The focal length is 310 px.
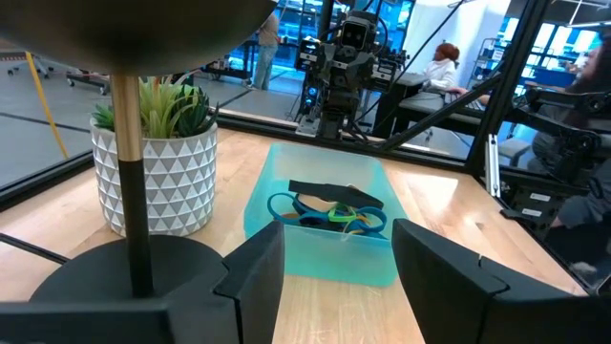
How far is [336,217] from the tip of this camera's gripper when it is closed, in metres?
0.274

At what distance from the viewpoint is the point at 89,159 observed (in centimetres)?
48.1

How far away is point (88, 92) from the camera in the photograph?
10.840ft

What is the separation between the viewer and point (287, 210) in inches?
17.39

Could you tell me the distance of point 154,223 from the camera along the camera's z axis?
13.28 inches

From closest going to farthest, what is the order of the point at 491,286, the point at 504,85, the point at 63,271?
1. the point at 491,286
2. the point at 63,271
3. the point at 504,85

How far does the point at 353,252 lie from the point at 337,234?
29 mm

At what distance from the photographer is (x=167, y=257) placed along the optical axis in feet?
0.939

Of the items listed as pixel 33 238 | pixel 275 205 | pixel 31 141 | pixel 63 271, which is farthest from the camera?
pixel 31 141

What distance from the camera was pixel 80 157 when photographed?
0.475 meters

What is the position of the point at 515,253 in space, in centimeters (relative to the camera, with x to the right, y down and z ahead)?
(30.3, 11.4, 44.8)

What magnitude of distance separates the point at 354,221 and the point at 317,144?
0.395 metres

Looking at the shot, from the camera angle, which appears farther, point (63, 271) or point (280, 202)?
point (280, 202)

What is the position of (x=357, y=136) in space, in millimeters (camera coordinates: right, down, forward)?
(124, -99, 776)

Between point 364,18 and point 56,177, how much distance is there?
556mm

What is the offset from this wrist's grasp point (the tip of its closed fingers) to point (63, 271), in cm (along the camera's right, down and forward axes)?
(-21.0, 6.0, 14.0)

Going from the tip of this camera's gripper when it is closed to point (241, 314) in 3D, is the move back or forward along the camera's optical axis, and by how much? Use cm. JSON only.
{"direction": "back", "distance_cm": 5.0}

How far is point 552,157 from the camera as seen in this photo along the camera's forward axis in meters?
0.775

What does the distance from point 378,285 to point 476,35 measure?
3605 mm

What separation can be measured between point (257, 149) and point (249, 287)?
60.4cm

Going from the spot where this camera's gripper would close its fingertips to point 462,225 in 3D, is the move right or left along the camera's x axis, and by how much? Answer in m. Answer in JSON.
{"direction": "right", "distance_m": 0.240}

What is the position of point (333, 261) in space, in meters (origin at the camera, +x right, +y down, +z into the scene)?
(0.027, 0.090, 0.324)

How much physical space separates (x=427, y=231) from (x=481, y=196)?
62.0cm

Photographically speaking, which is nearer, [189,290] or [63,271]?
[189,290]

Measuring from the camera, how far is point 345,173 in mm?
554

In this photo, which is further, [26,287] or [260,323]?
[26,287]

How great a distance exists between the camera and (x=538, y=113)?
0.746 metres
